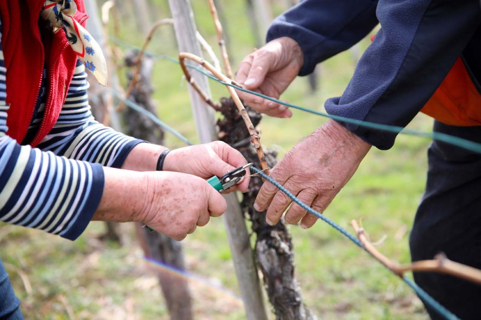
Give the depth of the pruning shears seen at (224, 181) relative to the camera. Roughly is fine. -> Roughly 106 cm from the viewpoint.
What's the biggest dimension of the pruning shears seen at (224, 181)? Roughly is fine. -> It comes to about 19 cm.
